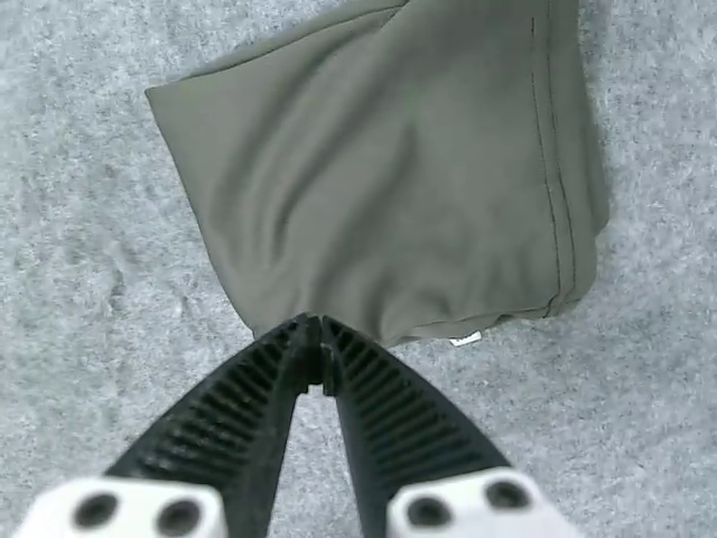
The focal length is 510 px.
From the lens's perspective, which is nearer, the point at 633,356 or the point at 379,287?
the point at 379,287

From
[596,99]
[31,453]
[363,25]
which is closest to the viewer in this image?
[363,25]

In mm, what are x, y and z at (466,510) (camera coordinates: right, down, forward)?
(16, 36, 74)

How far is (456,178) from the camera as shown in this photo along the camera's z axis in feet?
0.739

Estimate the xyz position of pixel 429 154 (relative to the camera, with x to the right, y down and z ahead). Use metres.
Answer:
(0.034, -0.047, 0.223)

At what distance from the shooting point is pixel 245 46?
23.0 centimetres

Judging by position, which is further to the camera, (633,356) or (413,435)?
(633,356)

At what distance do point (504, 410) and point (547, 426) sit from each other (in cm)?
2.4

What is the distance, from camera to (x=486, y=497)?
77 mm

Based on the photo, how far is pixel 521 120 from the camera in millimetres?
226

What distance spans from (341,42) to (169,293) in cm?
14.3

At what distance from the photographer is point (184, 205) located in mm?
246

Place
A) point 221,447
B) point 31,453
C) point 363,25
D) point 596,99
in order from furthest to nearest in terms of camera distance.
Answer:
point 31,453 > point 596,99 > point 363,25 > point 221,447

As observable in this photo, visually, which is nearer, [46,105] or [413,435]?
[413,435]

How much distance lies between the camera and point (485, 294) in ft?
0.744

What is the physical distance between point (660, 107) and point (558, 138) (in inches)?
2.12

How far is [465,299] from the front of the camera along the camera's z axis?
227 mm

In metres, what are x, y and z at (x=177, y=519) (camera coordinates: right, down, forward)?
(-0.025, 0.037, 0.074)

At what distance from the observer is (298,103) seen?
21.7 cm

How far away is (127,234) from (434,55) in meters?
0.165

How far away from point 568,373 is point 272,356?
0.640ft

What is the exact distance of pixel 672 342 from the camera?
0.254 metres

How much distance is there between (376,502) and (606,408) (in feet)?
0.727
